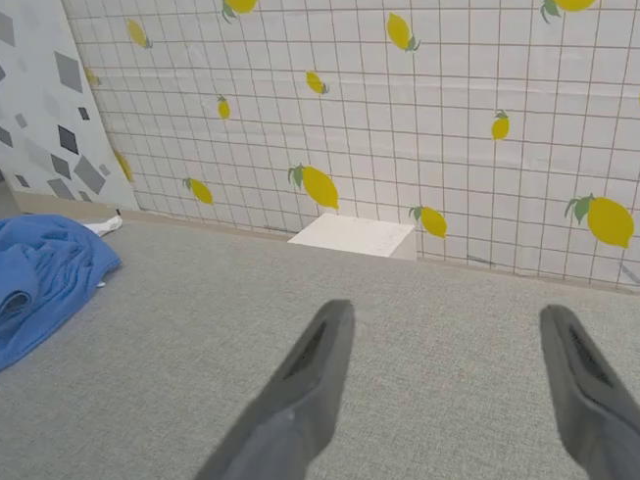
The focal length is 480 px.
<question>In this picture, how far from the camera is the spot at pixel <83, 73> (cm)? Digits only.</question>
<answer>128.1</answer>
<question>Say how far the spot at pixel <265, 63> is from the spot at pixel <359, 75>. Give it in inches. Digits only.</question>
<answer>8.0</answer>
